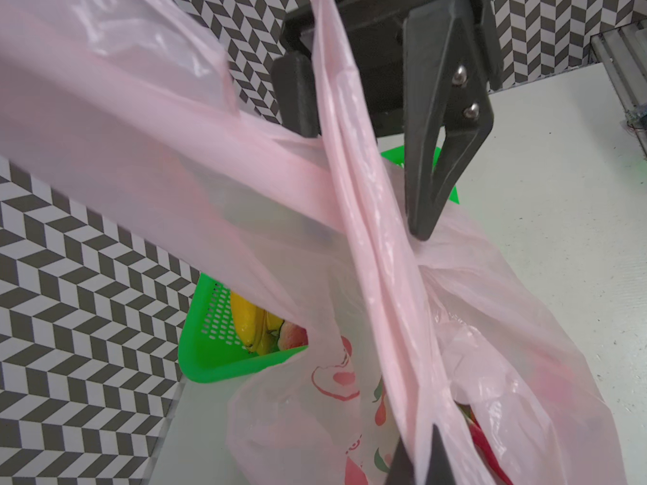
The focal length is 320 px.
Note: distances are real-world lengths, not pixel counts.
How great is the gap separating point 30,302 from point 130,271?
4.19 inches

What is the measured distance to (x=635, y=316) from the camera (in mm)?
265

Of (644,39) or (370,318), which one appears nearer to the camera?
(370,318)

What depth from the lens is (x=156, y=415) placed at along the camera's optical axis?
561mm

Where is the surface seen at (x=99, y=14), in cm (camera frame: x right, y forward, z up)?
(-4.4, 8.5, 4.4)

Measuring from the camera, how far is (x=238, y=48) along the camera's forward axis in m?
0.670

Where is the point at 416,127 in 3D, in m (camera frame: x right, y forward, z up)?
(0.033, 0.106, 0.036)

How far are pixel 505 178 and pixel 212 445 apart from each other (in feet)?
1.789

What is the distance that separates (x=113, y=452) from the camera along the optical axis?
0.513 metres

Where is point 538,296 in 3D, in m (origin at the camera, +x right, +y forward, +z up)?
(0.252, 0.329, -0.059)

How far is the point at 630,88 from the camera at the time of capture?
395 millimetres

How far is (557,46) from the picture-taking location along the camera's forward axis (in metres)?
0.510

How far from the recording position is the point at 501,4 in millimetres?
493

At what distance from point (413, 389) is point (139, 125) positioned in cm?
8.7

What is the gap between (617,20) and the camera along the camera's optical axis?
456 millimetres

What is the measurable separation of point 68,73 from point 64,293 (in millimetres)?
507

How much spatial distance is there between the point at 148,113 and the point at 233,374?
0.366m

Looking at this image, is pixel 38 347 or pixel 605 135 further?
pixel 38 347

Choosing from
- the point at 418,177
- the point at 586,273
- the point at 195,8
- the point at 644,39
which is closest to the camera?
the point at 418,177

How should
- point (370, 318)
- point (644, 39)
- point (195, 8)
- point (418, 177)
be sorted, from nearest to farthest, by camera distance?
point (370, 318), point (418, 177), point (644, 39), point (195, 8)

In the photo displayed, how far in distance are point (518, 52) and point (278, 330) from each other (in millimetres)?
610

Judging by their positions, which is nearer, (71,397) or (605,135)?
(605,135)

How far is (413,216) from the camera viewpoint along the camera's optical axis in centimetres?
11.1
